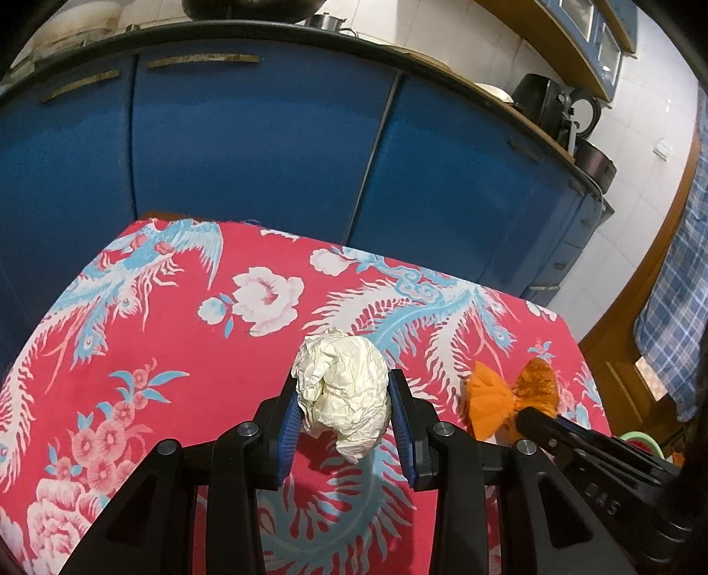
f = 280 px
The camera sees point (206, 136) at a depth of 0.30 m.
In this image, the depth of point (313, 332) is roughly 0.20 m.
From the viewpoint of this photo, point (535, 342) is 0.26 m away.
